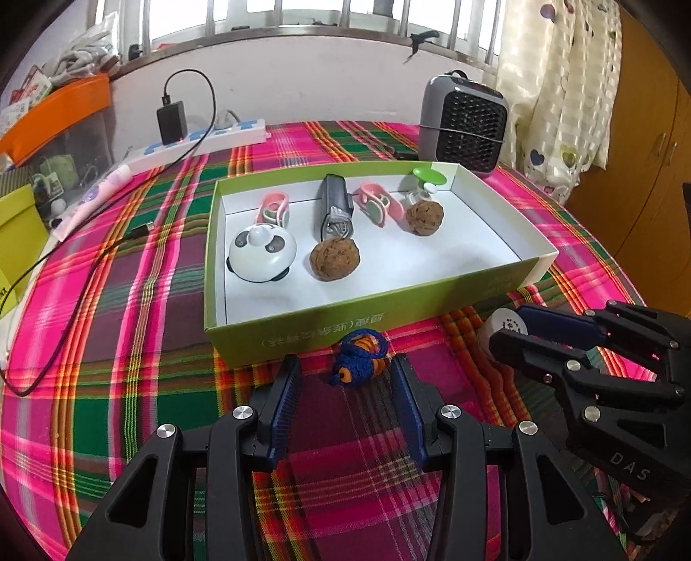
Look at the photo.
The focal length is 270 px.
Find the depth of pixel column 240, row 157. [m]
0.297 m
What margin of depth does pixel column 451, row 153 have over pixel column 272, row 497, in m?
0.182 m
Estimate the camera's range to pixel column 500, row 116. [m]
0.229 m
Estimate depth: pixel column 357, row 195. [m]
0.232 m
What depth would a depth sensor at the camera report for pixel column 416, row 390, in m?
0.089 m
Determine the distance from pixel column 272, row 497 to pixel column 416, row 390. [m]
0.077 m
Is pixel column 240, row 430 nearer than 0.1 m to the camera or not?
Yep
